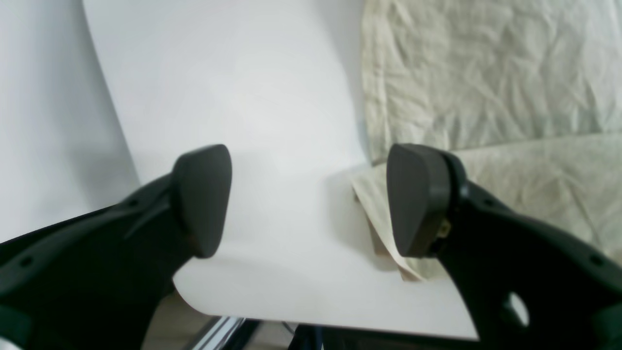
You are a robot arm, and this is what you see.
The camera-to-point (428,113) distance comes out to 196 mm.
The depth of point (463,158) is 194 mm.
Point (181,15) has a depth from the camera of 256 mm.
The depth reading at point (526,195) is 183 mm.
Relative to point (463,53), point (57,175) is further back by 227 mm.
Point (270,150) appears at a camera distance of 255 mm.
